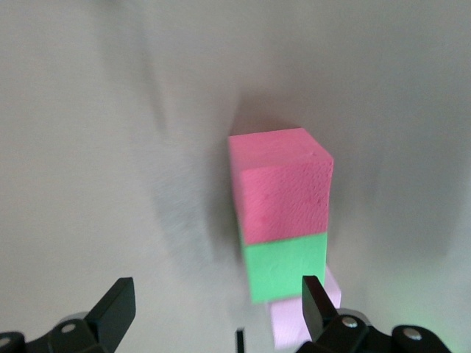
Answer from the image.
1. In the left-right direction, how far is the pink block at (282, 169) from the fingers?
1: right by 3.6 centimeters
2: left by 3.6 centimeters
1
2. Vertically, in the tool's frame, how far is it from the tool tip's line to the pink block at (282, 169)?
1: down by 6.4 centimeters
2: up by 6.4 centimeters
2
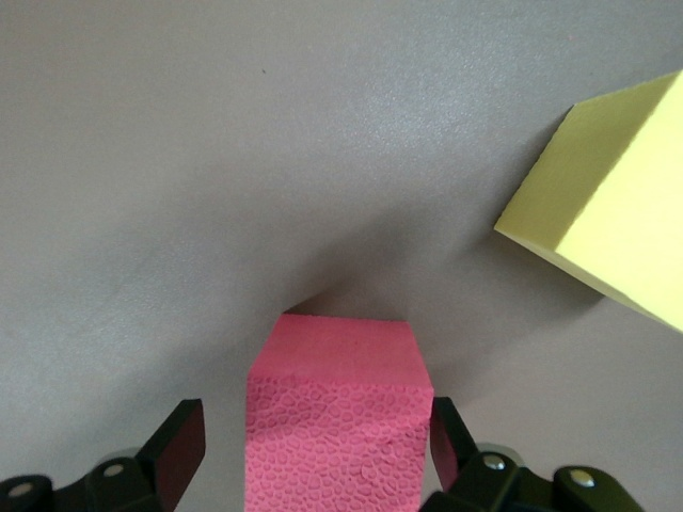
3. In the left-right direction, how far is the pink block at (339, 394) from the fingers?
Right by 0.9 centimeters.
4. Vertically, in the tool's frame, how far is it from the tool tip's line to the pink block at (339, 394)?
Up by 1.8 centimeters.
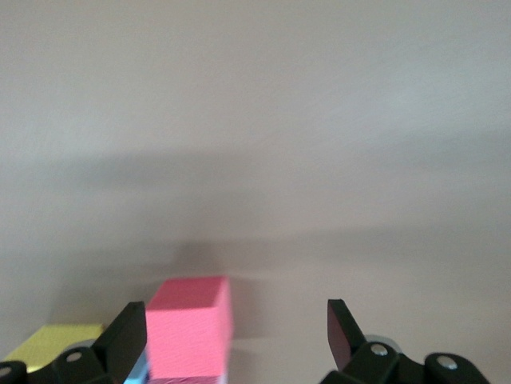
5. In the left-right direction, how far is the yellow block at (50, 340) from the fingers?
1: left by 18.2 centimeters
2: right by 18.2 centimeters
1
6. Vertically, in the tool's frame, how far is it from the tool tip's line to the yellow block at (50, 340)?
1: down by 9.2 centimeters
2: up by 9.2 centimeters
1
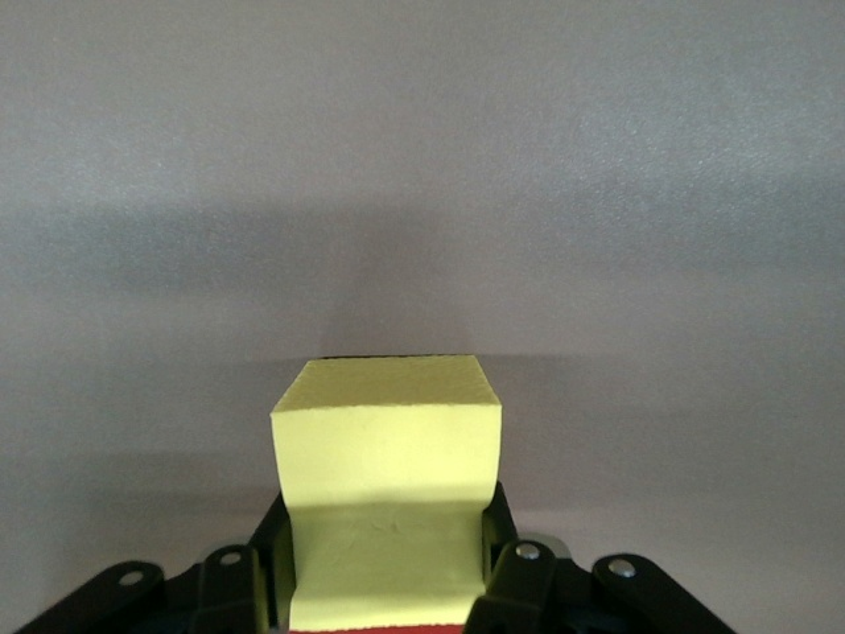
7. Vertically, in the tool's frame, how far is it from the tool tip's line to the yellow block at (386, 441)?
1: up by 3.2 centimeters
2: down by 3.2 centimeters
1
